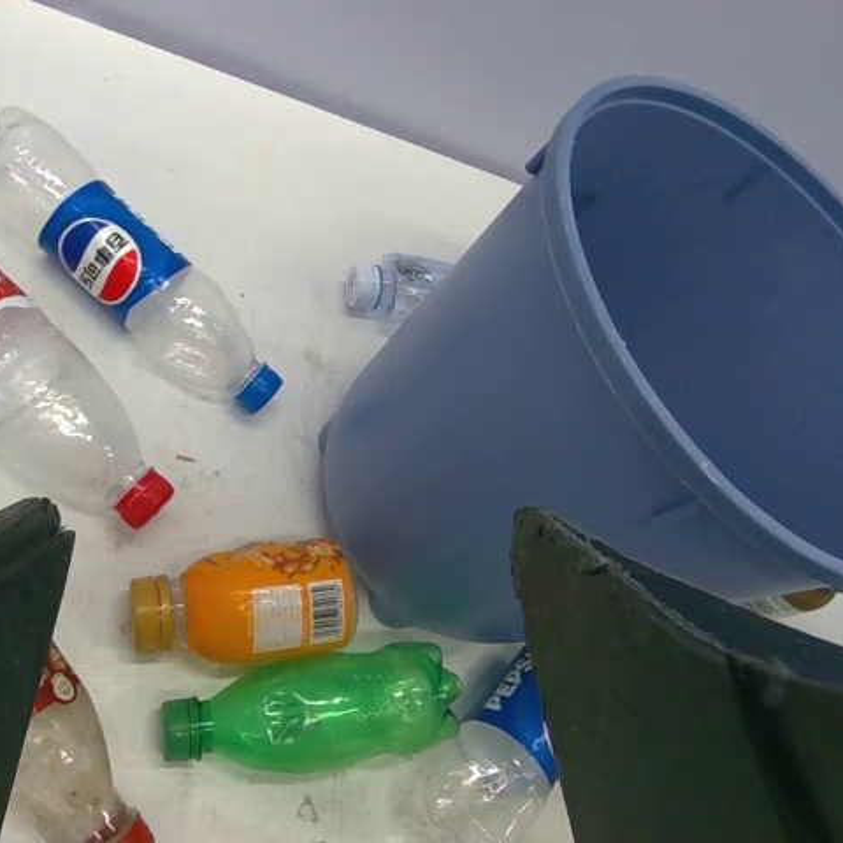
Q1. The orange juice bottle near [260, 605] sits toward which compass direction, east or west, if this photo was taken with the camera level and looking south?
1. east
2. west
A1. 1.

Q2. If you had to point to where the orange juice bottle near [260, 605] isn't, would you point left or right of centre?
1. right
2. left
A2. 1.

